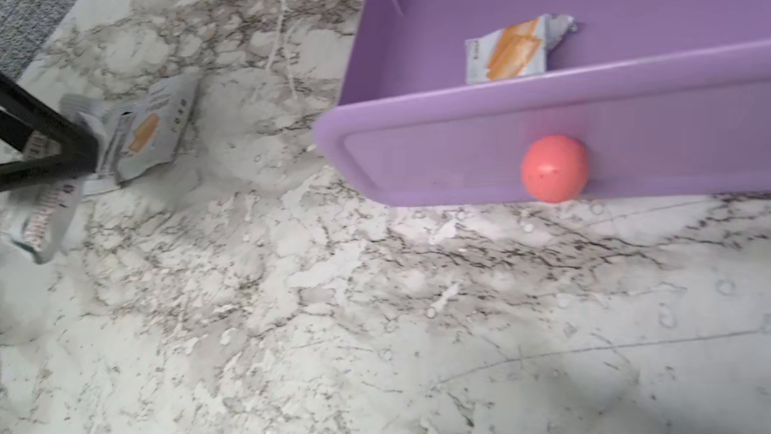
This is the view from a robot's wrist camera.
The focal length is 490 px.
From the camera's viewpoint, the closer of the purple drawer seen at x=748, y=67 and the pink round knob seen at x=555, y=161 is the purple drawer.
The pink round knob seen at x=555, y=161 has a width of one inch.
